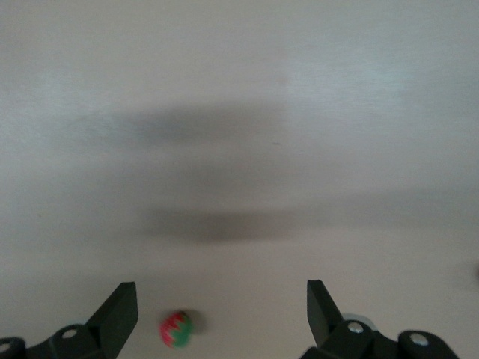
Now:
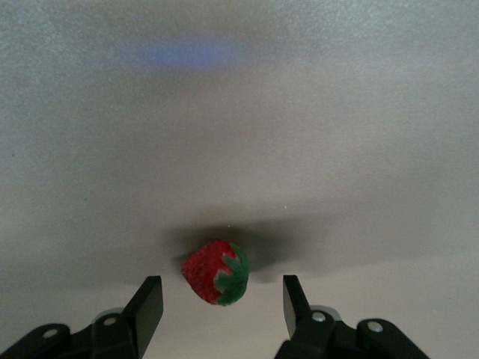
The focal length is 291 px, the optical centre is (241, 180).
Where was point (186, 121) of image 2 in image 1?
[165, 250]
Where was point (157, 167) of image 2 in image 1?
[151, 269]
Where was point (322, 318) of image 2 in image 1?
on the gripper
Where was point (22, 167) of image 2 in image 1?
[93, 263]
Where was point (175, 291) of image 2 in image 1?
[155, 338]
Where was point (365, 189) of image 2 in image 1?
[250, 288]
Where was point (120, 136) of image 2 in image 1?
[136, 254]
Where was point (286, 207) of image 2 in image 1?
[211, 294]
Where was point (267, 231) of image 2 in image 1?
[203, 306]
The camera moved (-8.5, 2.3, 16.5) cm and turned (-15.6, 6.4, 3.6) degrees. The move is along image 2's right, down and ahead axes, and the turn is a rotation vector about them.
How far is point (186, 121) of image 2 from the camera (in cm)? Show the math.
Match in image 1: (165, 250)
Lens distortion: small
With the camera's turn undone = (165, 250) rotated by (15.6, -6.4, -3.6) degrees = (134, 176)
Disparity in y = 176 - 121 = 55 px
Pixels from centre = 176 - 180 = -4 px
Depth = (focal length * move down - pixels from centre * move ahead) / disparity = (291 * 2.3 - (-4) * 16.5) / 55 = (669.3 - (-66)) / 55 = 735.3 / 55 = 13.4 cm
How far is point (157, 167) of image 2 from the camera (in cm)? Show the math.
Match in image 1: (151, 269)
Lens distortion: small
With the camera's turn undone = (151, 269) rotated by (15.6, -6.4, -3.6) degrees = (122, 195)
Disparity in x = 122 - 157 = -35 px
Pixels from centre = 122 - 241 = -119 px
Depth = (focal length * move right - pixels from centre * move ahead) / disparity = (291 * (-8.5) - (-119) * 16.5) / (-35) = (-2473.5 - (-1963.5)) / (-35) = -510 / (-35) = 14.6 cm
